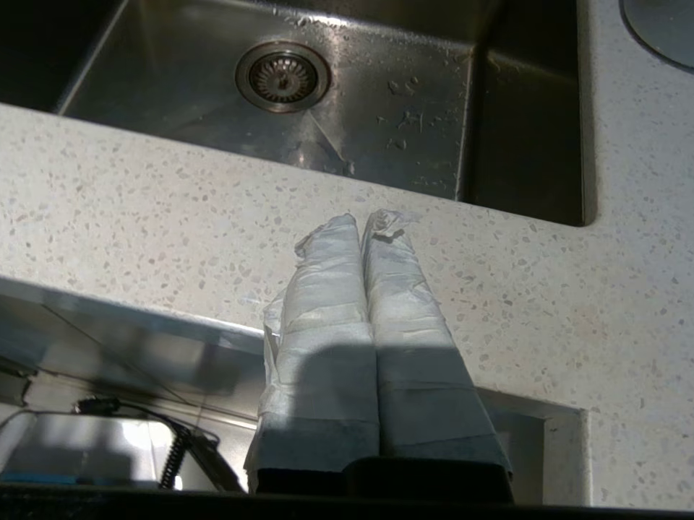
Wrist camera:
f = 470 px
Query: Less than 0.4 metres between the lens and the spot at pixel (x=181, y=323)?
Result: Yes
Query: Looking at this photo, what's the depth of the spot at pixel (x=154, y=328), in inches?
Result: 10.2
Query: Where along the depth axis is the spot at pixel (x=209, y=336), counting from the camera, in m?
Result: 0.248
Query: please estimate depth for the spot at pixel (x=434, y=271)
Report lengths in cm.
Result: 25.1
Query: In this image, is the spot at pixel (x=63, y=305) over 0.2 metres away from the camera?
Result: Yes
